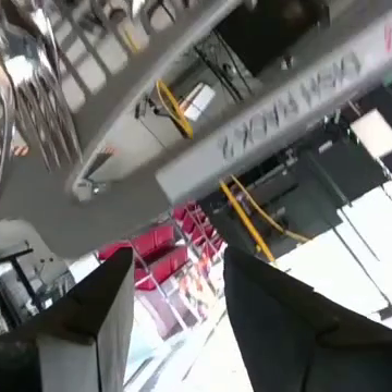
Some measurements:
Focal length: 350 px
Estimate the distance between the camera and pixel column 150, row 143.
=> 350 cm
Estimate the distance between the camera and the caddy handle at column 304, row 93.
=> 12 cm
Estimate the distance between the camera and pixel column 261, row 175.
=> 246 cm
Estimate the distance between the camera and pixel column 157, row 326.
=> 352 cm
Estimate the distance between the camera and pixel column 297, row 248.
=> 260 cm
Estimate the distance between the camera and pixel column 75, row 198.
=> 14 cm
